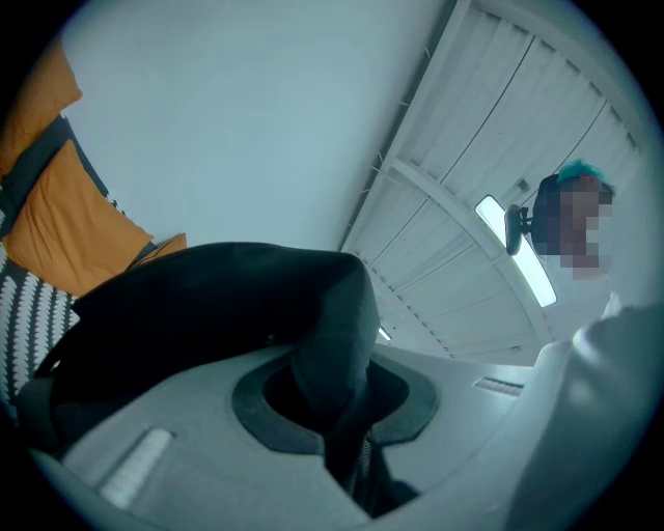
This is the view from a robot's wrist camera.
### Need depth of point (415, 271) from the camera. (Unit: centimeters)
236.2 cm.

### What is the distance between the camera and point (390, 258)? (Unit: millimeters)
2633 mm.

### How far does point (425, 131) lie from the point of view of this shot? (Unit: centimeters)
120.1 cm.

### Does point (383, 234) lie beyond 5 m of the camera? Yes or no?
No.

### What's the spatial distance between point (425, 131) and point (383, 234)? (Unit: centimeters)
157.2 cm.

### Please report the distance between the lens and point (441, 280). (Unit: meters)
2.065 m.

